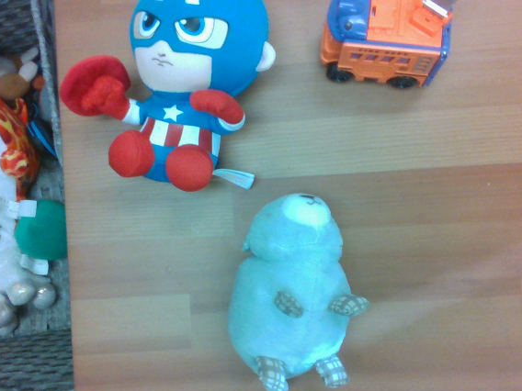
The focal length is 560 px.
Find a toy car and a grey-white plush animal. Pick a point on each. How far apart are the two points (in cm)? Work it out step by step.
Toy car: pixel (388, 41), depth ≈ 38.8 cm
Grey-white plush animal: pixel (290, 293), depth ≈ 38.0 cm
Gap across the image ≈ 18.6 cm
Depth gap = 38.8 − 38.0 = 0.8 cm
Distance = √(gap across the image² + depth gap²) = √(18.6² + 0.8²) = 18.6 cm
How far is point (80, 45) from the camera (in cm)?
46.6
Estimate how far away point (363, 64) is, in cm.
41.7
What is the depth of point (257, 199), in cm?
44.4
